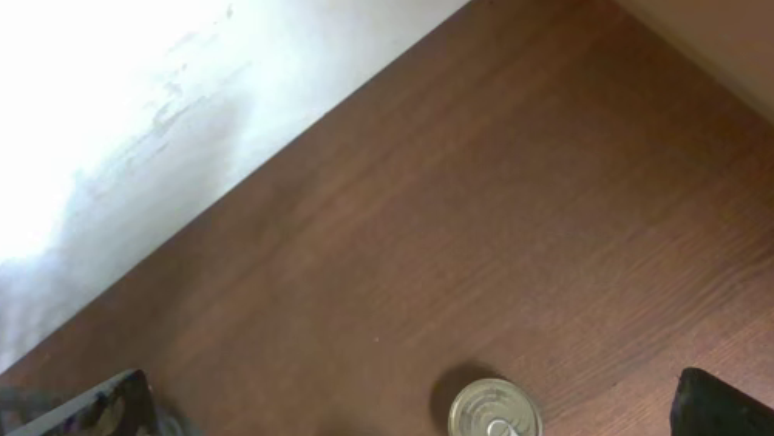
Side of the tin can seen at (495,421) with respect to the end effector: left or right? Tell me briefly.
Easy: right.
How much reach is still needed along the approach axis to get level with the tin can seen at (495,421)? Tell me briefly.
It's 232 millimetres.
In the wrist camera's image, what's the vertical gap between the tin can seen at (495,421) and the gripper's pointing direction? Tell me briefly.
257 millimetres down in the tool frame.
